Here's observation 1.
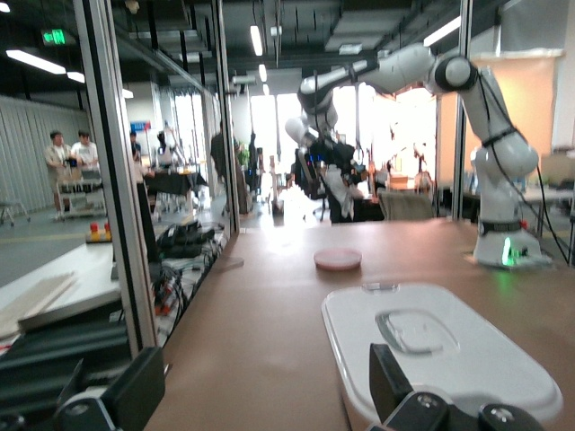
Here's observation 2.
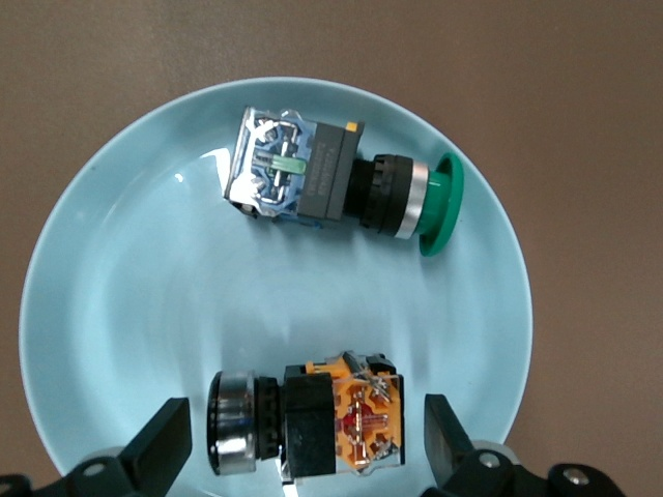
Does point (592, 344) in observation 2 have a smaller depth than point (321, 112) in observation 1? yes
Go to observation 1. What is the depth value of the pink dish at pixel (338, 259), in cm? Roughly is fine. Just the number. 130
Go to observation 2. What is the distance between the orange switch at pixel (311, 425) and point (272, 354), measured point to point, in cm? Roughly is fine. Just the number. 4
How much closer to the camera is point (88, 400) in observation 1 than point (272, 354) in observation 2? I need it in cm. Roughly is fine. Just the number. 5
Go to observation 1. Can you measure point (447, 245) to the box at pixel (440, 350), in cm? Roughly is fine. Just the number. 108
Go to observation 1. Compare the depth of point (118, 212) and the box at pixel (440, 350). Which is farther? point (118, 212)
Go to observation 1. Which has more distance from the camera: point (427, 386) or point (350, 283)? point (350, 283)
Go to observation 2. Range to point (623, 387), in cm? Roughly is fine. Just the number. 18
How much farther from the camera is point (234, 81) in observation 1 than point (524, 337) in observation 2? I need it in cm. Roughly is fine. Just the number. 146
